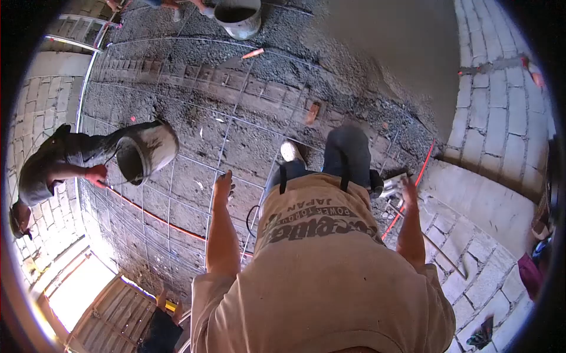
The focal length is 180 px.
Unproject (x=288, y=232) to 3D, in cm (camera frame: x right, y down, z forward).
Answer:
(0.7, 8.9, 30.0)

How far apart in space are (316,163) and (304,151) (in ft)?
0.40

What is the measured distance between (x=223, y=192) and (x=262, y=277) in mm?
415

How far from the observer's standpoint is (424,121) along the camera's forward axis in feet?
3.58

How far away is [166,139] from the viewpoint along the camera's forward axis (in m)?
0.94

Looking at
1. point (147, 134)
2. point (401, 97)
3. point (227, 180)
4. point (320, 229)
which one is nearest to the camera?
point (320, 229)

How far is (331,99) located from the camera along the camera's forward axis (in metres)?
1.16

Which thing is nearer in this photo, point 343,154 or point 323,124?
point 343,154

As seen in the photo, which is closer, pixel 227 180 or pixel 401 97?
pixel 227 180

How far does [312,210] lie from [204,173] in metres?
1.25

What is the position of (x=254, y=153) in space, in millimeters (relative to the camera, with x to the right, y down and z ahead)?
(-215, -198, 1323)

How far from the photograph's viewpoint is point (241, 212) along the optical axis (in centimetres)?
144.7

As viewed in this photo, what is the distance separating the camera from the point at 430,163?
3.777 feet

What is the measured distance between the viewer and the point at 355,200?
0.42 metres

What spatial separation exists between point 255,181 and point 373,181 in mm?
976

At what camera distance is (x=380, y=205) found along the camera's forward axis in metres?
1.41

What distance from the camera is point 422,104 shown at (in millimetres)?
1031

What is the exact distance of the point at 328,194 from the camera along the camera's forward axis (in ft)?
1.31

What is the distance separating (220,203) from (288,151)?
798 millimetres

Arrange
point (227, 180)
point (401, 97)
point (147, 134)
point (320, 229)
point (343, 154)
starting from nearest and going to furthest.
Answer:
point (320, 229), point (343, 154), point (227, 180), point (147, 134), point (401, 97)

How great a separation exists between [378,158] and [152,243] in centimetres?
242.4

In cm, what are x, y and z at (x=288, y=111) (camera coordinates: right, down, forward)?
(3.0, -47.7, 119.5)
